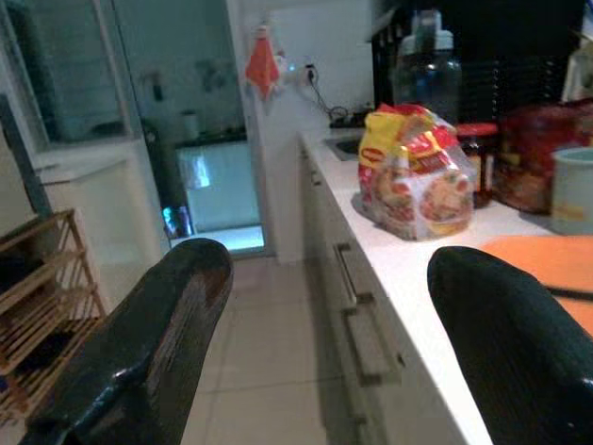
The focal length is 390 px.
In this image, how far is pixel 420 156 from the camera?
0.41 metres

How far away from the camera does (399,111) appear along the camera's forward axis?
0.47 meters

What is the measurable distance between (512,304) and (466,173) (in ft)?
1.32

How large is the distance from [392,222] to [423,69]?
0.23m

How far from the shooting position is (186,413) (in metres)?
0.07

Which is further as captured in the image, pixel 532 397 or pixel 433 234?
pixel 433 234

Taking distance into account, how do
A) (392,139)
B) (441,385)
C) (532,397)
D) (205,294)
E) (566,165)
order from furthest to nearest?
(392,139) → (566,165) → (441,385) → (205,294) → (532,397)

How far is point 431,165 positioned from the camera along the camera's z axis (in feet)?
1.38

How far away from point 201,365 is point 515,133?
49.2 cm

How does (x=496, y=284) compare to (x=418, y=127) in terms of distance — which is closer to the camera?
(x=496, y=284)

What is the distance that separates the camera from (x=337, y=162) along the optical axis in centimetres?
91.9

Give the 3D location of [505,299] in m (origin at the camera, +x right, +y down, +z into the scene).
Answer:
(0.039, 0.014, 0.070)

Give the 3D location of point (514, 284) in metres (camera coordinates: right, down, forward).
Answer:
(0.041, 0.012, 0.072)

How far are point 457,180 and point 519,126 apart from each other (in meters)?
0.11

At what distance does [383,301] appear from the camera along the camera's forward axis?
1.162ft

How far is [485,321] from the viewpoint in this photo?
76 mm

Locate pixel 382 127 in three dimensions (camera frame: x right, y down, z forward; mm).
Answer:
(109, -120, 487)

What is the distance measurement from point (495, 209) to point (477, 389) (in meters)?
0.47

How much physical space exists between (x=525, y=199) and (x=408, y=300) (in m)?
0.26

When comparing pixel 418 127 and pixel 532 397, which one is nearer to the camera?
pixel 532 397

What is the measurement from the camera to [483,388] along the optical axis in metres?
0.08

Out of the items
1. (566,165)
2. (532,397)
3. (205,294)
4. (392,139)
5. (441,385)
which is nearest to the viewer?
(532,397)

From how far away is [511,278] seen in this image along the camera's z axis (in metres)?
0.07
